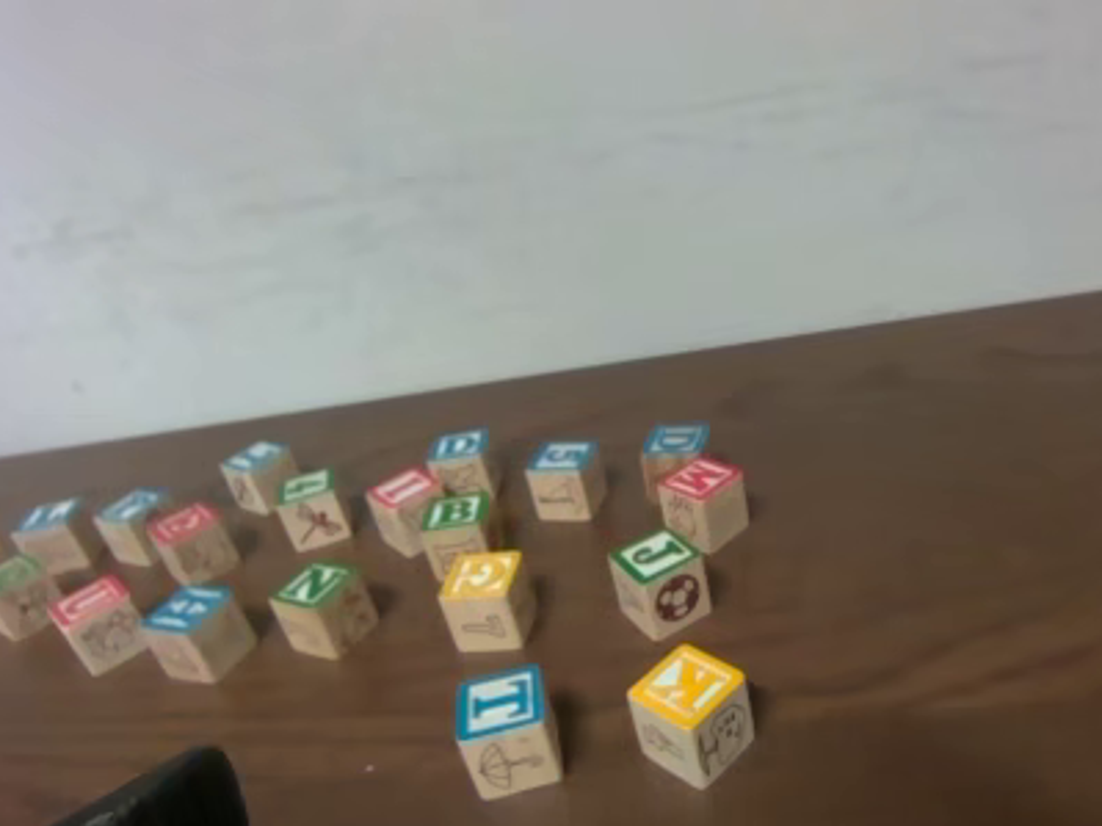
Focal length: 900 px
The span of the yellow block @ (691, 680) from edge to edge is 2.9 cm.
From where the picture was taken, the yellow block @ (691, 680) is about 30.4 cm away.
